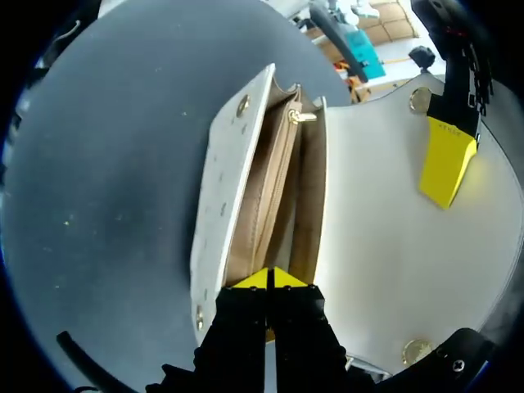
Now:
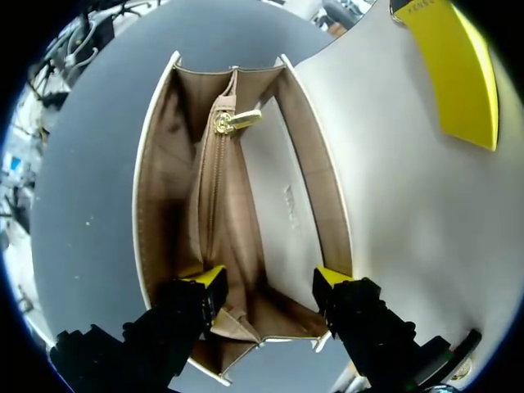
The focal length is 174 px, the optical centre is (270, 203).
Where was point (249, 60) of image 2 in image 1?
[238, 59]
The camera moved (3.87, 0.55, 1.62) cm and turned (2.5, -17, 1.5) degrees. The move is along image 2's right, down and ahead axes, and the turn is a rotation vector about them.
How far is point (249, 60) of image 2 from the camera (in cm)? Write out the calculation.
Match in image 1: (238, 59)
Lens distortion: too large to triangulate
Depth by eye ~ 20.1 cm
